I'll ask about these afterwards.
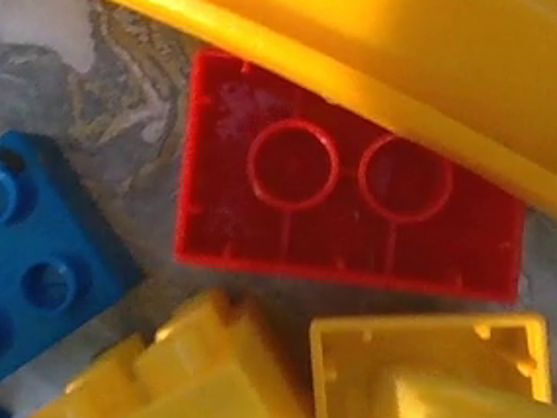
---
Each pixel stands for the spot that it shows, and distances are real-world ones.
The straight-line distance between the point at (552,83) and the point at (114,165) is 0.07 metres.
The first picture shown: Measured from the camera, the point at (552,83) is 0.09 metres away.
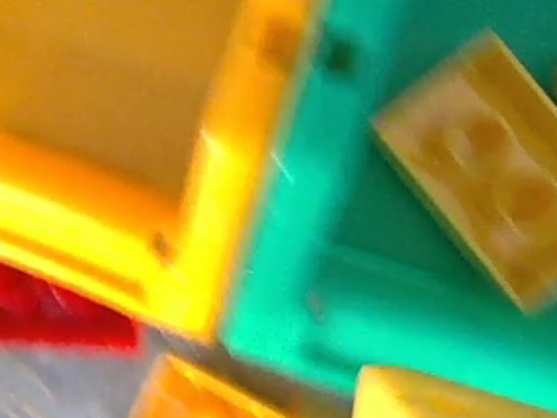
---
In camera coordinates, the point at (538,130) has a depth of 0.17 metres.
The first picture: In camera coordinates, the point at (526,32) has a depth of 0.09 metres.
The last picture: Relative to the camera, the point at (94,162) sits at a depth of 0.19 metres.
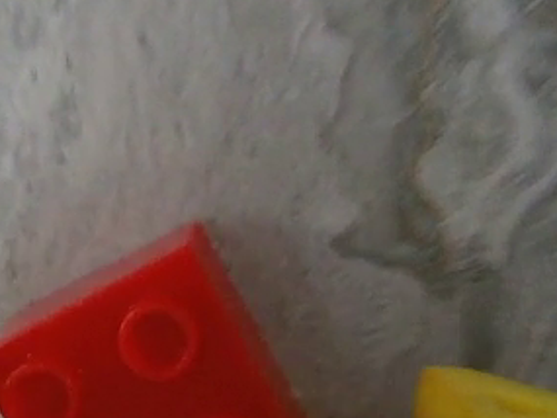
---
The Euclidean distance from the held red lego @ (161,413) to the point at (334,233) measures 0.04 metres.
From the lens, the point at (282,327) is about 0.11 metres away.
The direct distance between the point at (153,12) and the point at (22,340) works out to 0.05 metres.
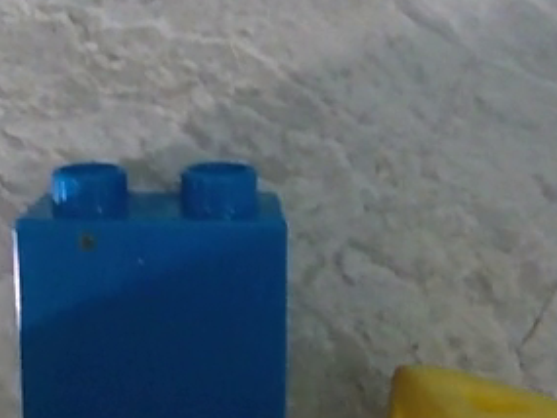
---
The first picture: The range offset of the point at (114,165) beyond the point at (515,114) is 0.04 metres.
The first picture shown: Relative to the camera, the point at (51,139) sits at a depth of 0.13 metres.
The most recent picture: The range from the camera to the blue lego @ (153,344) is 0.09 metres.
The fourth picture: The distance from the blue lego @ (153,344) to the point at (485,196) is 0.05 metres.
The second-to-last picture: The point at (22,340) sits 0.09 metres from the camera.
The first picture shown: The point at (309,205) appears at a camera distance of 0.11 metres.
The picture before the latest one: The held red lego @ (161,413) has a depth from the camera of 0.09 metres.
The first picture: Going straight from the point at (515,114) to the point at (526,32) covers 0.01 metres.
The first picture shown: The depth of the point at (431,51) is 0.09 metres.
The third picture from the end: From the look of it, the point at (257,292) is 0.14 metres from the camera.
